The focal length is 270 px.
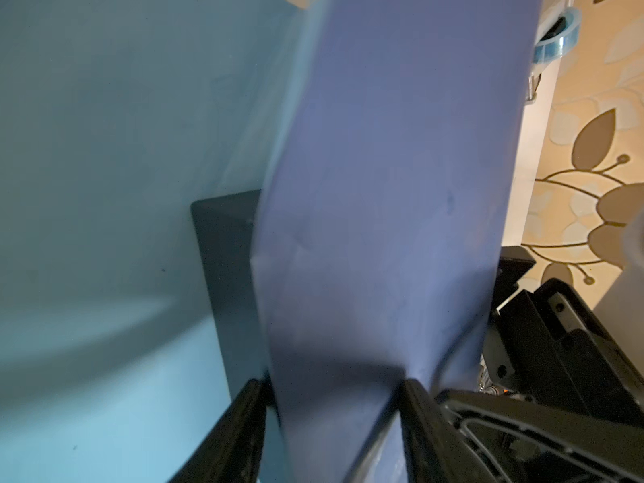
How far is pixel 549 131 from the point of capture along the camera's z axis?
22.19 inches

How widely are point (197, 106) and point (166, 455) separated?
0.435 feet

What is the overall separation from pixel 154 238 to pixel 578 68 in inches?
31.12

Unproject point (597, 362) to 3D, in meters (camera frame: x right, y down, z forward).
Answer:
(0.139, 0.057, 0.129)

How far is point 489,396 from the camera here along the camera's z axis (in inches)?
4.30

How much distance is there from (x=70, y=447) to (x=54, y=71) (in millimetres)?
109

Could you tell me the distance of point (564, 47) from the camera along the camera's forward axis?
242 millimetres

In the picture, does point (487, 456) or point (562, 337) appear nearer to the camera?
point (487, 456)

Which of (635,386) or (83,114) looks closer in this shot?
(83,114)

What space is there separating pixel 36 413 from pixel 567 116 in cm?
81.1

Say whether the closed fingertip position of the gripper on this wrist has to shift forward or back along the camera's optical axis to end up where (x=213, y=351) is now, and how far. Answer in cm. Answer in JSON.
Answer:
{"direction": "forward", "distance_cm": 2.8}

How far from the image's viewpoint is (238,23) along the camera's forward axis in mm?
101

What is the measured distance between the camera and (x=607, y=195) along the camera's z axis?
510 millimetres

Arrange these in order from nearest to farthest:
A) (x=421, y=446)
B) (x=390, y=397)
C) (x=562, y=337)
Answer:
1. (x=421, y=446)
2. (x=390, y=397)
3. (x=562, y=337)

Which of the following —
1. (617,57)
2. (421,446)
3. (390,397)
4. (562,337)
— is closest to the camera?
(421,446)

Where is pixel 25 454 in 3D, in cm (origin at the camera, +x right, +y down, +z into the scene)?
(-9.1, 6.1, 8.7)

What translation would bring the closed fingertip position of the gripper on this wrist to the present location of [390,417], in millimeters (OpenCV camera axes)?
(22, 11, 6)

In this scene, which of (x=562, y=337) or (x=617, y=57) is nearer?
(x=562, y=337)

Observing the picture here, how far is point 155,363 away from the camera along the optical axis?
10.7cm

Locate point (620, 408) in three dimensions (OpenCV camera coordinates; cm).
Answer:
(13.4, 7.0, 11.4)

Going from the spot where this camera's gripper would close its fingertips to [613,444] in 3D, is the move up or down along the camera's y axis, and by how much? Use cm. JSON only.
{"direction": "down", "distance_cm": 1.9}

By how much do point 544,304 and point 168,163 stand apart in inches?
9.16

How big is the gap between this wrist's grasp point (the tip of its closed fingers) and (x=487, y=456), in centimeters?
8.2

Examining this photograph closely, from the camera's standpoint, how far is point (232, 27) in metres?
0.100

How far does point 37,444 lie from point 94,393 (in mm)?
17

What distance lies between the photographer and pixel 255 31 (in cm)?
10.5

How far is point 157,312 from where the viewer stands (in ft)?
0.340
